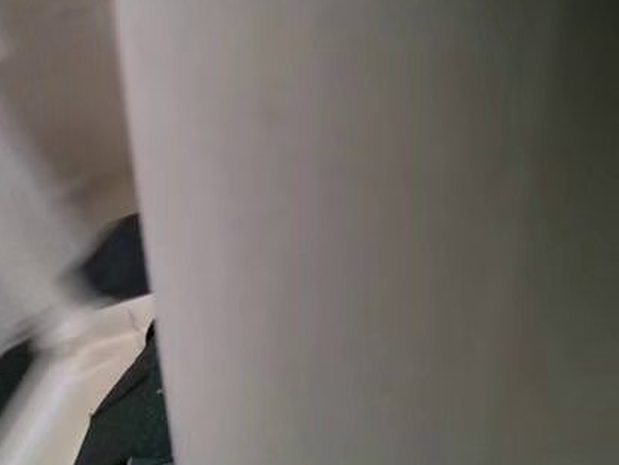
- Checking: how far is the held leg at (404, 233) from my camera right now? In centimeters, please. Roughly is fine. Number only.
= 5
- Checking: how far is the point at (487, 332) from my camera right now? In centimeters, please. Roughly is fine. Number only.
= 5
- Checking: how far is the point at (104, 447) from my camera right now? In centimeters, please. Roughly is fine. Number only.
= 7
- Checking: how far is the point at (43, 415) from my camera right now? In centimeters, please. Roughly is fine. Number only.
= 50
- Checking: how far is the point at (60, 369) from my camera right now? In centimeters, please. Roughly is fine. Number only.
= 53
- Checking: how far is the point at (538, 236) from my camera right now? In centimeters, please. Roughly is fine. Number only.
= 5
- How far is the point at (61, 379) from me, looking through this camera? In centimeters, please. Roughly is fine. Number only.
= 52
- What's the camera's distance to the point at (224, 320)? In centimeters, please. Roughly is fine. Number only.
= 6
